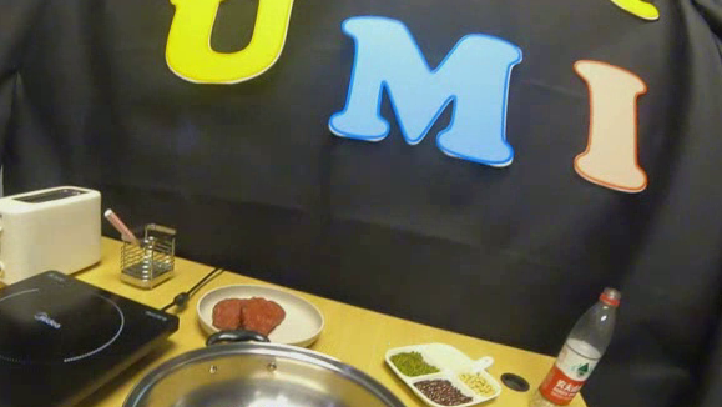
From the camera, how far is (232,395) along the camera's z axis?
0.358m

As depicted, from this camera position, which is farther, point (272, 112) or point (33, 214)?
point (272, 112)

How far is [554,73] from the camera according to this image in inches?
28.94

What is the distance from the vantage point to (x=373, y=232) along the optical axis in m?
0.797

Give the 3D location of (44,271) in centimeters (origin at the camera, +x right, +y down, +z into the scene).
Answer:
(-47.6, 9.7, 45.9)

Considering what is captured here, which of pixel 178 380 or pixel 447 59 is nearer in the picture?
pixel 178 380

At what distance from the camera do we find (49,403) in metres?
0.220

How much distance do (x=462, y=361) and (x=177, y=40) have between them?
3.095ft

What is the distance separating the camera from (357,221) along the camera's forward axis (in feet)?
2.627

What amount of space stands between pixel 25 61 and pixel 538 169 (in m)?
1.297

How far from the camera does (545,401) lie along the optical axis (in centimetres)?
48.4

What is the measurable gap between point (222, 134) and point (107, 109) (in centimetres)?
31.9

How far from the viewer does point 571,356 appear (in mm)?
476

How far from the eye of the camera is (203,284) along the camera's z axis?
0.701 m

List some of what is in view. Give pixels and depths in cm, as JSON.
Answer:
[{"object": "induction cooktop", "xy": [26, 350], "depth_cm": 27.5}]

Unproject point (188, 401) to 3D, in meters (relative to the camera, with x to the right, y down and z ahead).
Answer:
(-0.163, 0.218, 0.318)

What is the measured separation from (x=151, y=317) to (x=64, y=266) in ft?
0.922

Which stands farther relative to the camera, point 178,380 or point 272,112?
point 272,112
